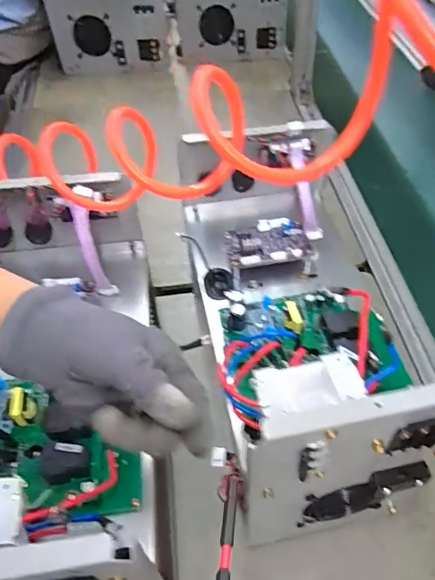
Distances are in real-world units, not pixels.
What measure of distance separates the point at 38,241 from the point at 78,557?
0.359 m

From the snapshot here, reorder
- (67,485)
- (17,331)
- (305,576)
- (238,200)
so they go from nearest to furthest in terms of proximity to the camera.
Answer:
(17,331)
(67,485)
(305,576)
(238,200)

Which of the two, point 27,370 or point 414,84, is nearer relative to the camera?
point 27,370

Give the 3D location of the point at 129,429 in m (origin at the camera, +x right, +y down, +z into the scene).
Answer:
(-0.054, 0.088, 0.291)

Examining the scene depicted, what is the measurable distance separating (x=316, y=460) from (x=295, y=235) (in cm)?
27.7

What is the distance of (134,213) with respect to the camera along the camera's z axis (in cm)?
54.8

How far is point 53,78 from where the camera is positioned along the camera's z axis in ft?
4.162

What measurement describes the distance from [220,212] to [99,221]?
0.160 metres

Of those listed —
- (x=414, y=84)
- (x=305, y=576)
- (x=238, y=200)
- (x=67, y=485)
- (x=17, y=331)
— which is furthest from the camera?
(x=414, y=84)

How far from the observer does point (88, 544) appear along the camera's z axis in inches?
10.14

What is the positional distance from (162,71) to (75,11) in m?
0.222

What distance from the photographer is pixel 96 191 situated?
1.629ft

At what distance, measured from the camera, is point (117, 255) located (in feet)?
1.884

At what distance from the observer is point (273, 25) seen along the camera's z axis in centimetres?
124.3

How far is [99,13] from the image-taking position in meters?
1.168

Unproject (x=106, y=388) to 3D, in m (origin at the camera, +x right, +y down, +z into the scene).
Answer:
(-0.071, 0.067, 0.309)

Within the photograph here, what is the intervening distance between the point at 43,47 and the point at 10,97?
0.148 meters

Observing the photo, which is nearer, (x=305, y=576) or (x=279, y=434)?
(x=279, y=434)

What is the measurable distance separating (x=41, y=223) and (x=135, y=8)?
0.875 metres

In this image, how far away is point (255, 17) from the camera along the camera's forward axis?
4.001 ft

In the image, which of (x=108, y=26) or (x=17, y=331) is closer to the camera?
(x=17, y=331)

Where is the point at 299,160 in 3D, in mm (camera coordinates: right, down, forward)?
(96, -143, 555)

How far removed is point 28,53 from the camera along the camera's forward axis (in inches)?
49.85
